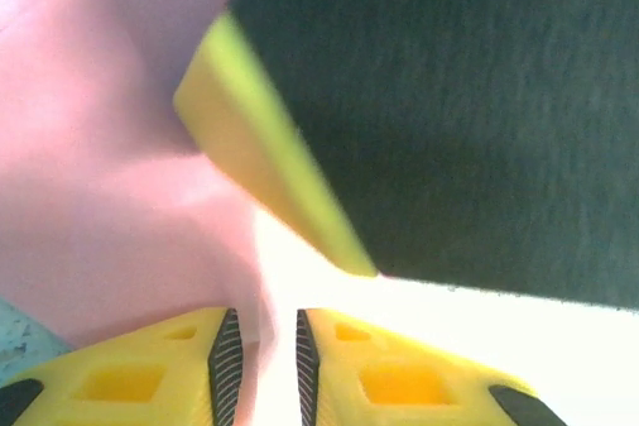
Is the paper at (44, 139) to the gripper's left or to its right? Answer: left
